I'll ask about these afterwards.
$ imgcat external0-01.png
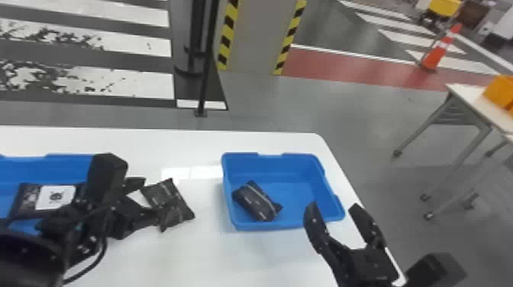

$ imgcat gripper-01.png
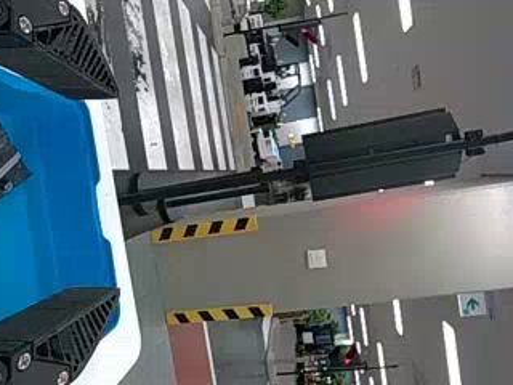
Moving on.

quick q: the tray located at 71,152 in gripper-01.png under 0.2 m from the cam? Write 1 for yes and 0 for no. 0
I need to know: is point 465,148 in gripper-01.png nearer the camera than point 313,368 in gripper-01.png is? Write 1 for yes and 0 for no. 1
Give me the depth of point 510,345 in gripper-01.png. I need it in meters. 2.97
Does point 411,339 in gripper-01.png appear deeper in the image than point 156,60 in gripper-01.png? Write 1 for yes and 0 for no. 1
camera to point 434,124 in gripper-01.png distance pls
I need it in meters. 1.67
